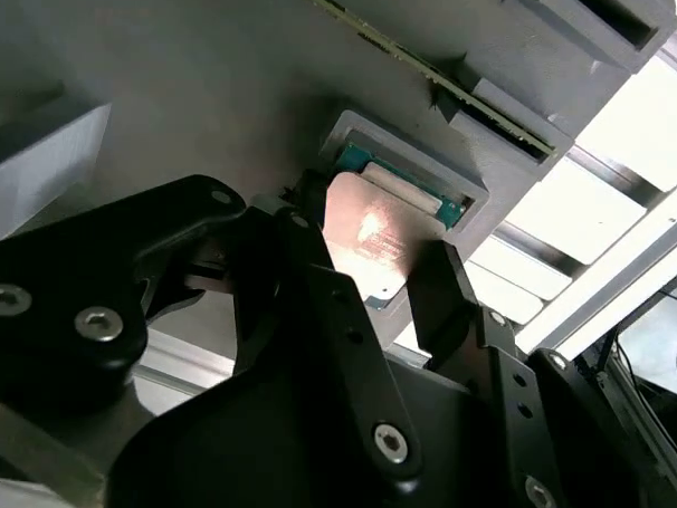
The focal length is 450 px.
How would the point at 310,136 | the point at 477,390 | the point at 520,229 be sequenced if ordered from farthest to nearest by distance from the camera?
the point at 520,229, the point at 310,136, the point at 477,390

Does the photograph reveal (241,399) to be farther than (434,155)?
No

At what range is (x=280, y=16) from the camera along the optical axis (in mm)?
131

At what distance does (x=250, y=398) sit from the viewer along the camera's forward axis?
0.068 metres

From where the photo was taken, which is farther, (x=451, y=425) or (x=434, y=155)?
(x=434, y=155)

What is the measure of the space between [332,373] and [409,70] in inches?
4.14

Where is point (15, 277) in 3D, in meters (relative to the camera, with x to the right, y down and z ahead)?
(-0.047, 0.003, 0.064)

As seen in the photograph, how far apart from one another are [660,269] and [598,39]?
12.1cm

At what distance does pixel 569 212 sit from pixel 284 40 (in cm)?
12.4

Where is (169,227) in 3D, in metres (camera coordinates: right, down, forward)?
(-0.034, -0.005, 0.089)

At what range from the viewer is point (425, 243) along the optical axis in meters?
0.150

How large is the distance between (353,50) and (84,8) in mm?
81

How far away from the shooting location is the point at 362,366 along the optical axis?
7.3 cm

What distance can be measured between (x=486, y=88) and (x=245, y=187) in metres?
0.089

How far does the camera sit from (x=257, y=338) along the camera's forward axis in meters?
0.096

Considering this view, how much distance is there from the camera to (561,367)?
107 millimetres

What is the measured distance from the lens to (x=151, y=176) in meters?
0.162

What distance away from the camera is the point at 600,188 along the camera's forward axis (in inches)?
6.55

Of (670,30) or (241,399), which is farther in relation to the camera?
(670,30)

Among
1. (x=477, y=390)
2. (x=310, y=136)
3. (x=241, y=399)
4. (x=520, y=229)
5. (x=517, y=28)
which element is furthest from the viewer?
(x=520, y=229)

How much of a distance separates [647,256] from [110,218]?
200 millimetres

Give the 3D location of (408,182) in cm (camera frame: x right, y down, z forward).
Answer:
(2.2, -2.3, 14.0)

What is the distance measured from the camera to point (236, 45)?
5.35 inches
